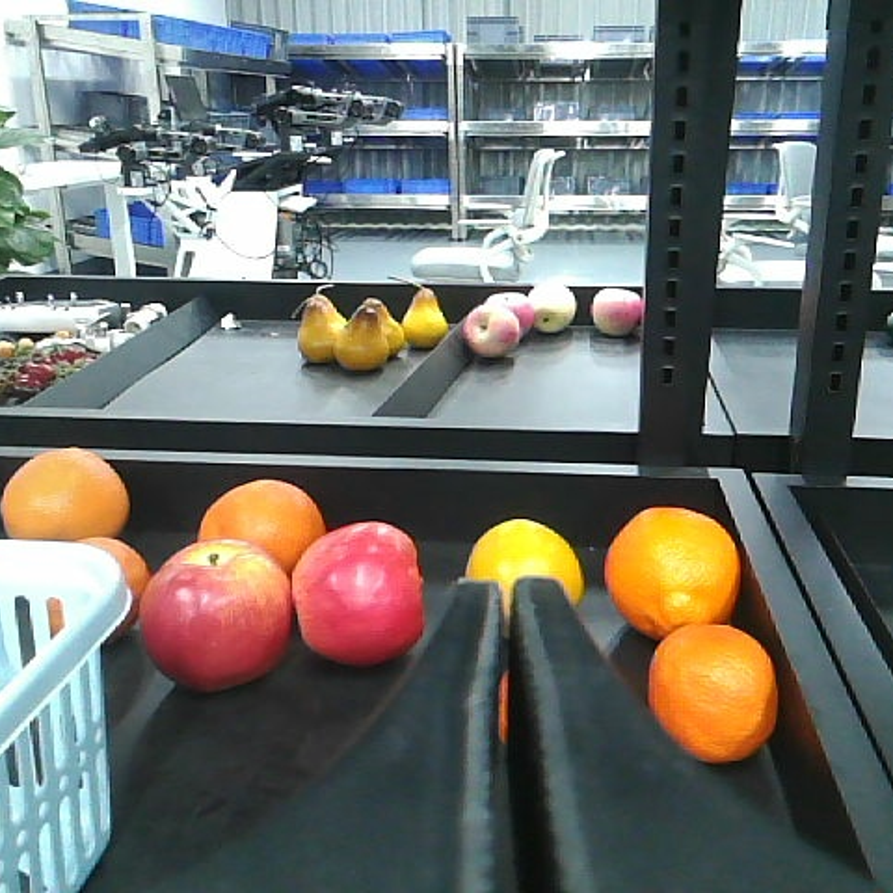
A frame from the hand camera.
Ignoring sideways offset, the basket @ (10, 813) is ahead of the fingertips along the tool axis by 18 centimeters.
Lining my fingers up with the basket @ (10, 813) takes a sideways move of 19 centimeters to the left.
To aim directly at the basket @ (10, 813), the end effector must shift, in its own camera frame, down.
